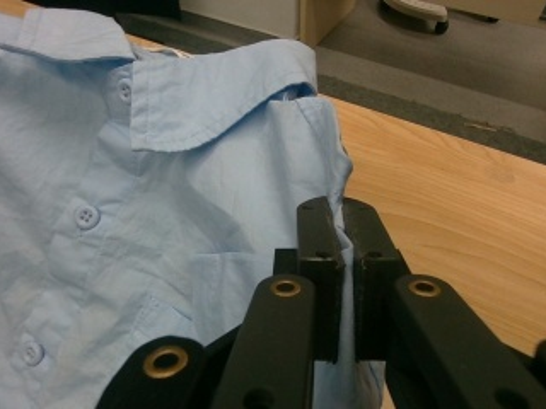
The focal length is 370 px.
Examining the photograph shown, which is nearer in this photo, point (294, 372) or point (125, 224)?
point (294, 372)

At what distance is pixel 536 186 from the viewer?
0.293 metres

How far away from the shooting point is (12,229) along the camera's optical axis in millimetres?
187

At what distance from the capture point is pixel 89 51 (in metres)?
0.169

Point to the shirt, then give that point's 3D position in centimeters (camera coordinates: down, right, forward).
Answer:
(110,213), at (0.4, -7.5, 17.7)

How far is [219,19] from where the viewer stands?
5.467ft

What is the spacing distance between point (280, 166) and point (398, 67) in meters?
1.567

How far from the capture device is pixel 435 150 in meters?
0.323

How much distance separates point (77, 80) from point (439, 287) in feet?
0.600

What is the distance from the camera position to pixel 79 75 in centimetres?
18.0

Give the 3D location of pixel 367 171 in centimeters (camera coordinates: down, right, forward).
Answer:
(-2.8, 8.0, 30.8)

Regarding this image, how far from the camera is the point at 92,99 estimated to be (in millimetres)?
182

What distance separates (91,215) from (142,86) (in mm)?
64

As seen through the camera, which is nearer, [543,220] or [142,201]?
[142,201]

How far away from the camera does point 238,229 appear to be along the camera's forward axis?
0.449 feet

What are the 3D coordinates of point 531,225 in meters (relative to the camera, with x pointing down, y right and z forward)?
(0.016, 0.197, 0.268)

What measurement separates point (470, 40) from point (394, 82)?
557mm

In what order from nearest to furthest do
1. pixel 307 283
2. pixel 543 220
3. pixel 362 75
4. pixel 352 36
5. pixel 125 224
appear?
pixel 307 283
pixel 125 224
pixel 543 220
pixel 362 75
pixel 352 36
